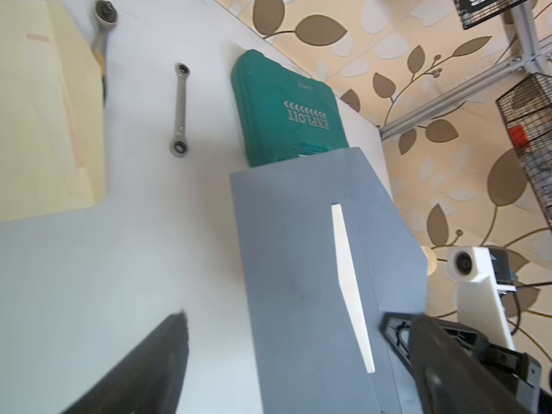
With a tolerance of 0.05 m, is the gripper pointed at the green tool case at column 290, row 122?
Yes.
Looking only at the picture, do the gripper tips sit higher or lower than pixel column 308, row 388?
Higher.
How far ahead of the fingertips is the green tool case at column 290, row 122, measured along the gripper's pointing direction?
375 mm.
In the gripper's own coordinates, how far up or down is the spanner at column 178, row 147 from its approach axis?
33 mm down.
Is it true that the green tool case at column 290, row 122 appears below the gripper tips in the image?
No.
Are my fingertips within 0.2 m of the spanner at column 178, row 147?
No.
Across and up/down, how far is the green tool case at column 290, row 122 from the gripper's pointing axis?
14 mm left, 34 mm down.
